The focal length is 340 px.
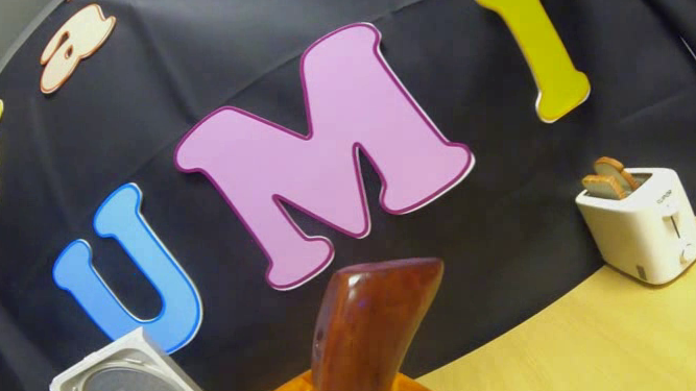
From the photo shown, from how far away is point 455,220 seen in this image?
495 millimetres

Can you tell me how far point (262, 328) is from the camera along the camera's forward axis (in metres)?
0.50

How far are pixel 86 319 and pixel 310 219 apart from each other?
0.52 m

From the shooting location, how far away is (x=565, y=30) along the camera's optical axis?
1.437ft

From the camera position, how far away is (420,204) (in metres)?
0.48

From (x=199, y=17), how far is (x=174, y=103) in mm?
183

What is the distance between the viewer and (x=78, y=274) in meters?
0.47

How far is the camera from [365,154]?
0.47 metres

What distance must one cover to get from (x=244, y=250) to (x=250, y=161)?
0.15 meters

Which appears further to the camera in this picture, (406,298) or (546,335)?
(546,335)

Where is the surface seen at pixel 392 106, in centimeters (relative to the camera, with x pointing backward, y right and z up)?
(-45.9, 6.4, 14.4)

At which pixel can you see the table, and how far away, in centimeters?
[608, 361], 31.2 centimeters

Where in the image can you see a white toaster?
(644, 227)

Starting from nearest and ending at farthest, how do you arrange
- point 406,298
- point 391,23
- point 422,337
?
point 406,298 → point 391,23 → point 422,337

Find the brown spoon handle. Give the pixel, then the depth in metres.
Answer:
(365, 350), 0.075 metres

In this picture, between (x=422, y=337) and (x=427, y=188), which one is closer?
(x=427, y=188)

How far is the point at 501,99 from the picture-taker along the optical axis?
0.46 meters

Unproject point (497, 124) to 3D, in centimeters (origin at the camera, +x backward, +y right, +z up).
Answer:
(-47.2, 22.9, 12.8)

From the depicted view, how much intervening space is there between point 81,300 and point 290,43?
64.9cm

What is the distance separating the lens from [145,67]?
0.46 m
